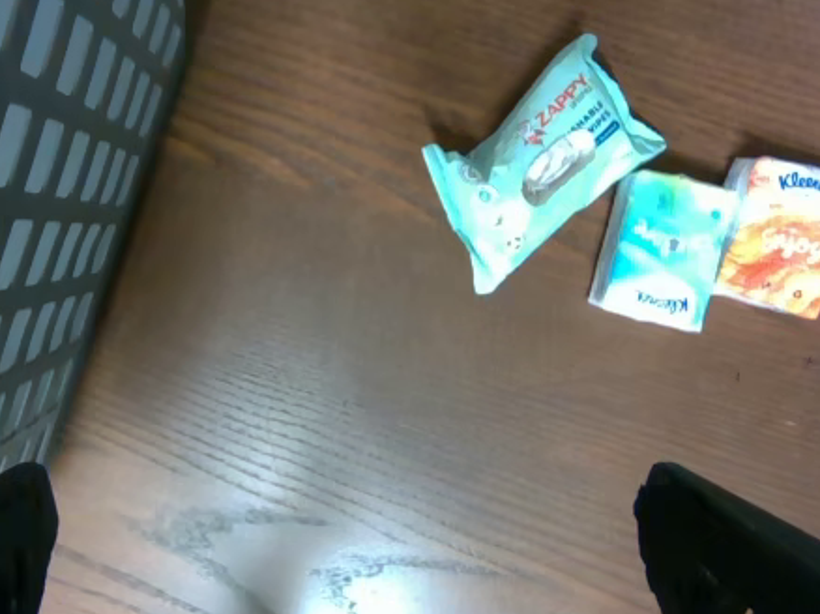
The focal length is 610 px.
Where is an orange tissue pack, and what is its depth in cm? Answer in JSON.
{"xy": [794, 214], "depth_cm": 29.6}
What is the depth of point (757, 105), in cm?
32.5
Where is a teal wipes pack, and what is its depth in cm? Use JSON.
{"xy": [570, 143], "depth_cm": 29.6}
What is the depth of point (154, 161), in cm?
35.1
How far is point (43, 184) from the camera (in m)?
0.217
